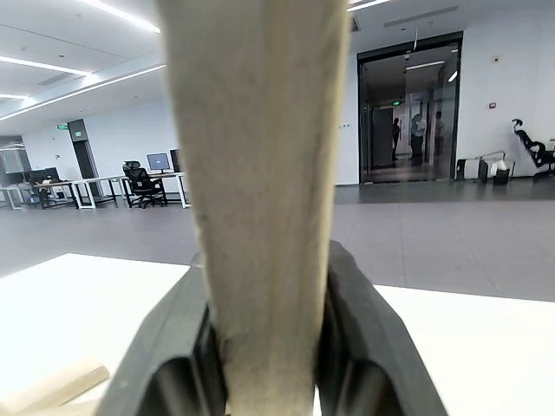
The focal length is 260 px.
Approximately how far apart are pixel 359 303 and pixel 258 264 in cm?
2.5

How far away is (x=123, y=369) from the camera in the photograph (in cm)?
5.2

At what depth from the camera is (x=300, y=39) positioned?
0.044m

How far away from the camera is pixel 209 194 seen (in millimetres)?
51

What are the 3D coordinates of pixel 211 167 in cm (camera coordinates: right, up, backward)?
(-1.2, 1.1, -5.0)

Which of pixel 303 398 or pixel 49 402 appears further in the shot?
pixel 49 402

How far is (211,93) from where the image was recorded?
47 millimetres

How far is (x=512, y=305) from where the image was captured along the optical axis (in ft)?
1.172

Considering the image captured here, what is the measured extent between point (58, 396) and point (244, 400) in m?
0.326

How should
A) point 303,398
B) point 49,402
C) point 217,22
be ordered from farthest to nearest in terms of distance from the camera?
point 49,402 → point 303,398 → point 217,22

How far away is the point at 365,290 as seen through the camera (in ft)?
0.205

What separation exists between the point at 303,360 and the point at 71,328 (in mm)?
521

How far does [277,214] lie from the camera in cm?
5.2

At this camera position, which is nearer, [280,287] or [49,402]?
[280,287]

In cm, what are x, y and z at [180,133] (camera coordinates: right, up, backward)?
(-1.8, 1.6, -4.9)

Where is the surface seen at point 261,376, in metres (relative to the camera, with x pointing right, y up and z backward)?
(-0.003, -0.036, -0.062)

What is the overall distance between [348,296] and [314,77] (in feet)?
0.151

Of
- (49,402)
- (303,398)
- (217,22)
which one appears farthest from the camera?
(49,402)

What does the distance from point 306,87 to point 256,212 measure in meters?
0.025

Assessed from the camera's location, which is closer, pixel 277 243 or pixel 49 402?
pixel 277 243

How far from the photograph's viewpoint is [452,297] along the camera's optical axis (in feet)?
1.274

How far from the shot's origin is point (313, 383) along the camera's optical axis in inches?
2.53
